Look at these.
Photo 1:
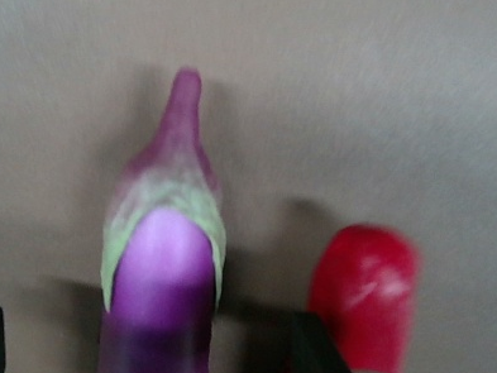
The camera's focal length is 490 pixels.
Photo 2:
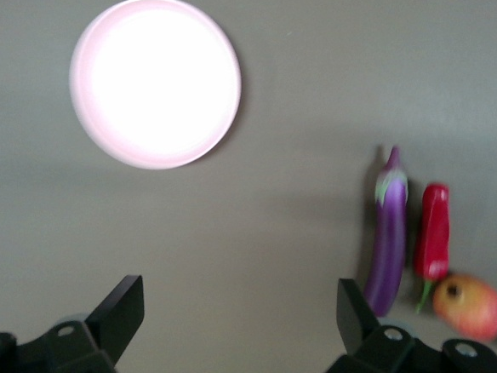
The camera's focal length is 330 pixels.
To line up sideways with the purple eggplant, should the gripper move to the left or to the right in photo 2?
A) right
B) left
A
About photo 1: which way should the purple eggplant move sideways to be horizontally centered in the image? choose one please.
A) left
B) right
B
